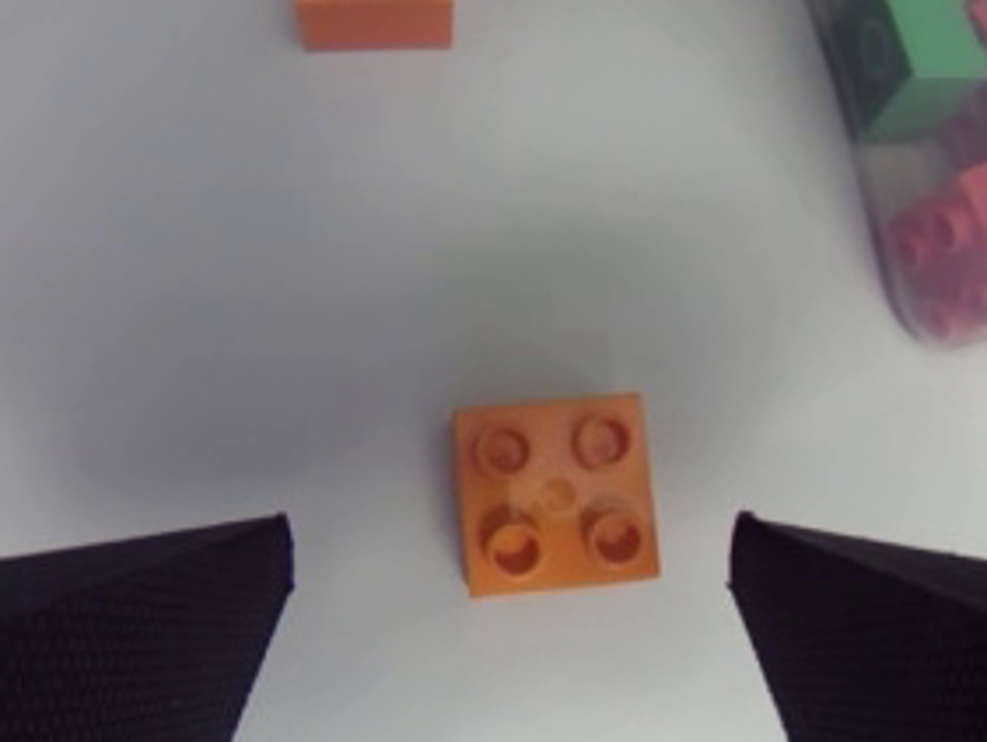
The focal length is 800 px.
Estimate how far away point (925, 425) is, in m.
0.154
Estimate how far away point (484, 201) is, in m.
0.156
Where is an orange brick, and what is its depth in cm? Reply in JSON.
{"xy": [554, 491], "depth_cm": 12.6}
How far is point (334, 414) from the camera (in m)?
0.144
